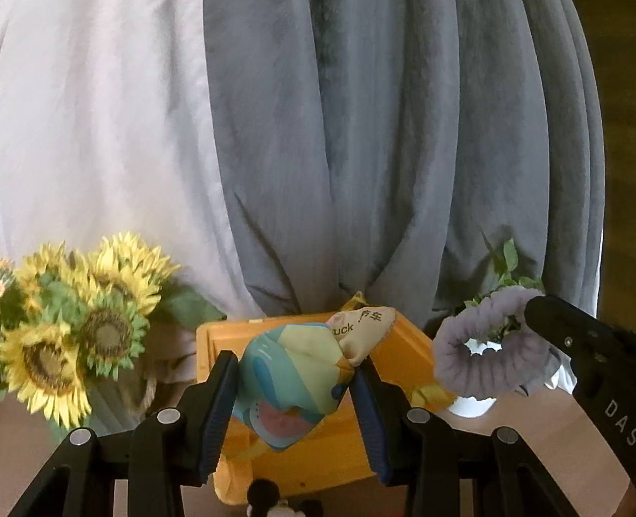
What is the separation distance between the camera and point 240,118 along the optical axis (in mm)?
368

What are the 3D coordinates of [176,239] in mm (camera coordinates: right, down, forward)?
(-178, -26, 362)

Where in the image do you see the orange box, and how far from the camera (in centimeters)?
[402,345], 40.9 centimeters

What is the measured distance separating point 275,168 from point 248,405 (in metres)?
0.31

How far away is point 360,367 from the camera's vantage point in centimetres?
10.1

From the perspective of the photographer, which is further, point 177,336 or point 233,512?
point 177,336

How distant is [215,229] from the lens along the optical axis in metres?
0.42

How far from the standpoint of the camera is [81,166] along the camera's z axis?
29.9cm

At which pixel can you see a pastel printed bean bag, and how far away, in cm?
(301, 380), 9.6 cm

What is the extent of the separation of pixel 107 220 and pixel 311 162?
0.918 ft

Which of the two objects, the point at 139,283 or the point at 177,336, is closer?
the point at 139,283

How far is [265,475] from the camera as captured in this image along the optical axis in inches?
10.31

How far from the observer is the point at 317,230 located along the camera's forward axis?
1.331ft

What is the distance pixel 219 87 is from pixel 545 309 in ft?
1.42

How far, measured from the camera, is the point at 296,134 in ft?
1.14

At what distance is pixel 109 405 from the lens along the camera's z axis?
245 mm

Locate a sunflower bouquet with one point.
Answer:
(64, 319)

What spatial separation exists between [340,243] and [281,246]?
0.271ft

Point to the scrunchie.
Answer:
(482, 353)

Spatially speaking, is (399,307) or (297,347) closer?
(297,347)

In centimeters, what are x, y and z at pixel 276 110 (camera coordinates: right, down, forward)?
(-4.6, -17.9, 34.1)
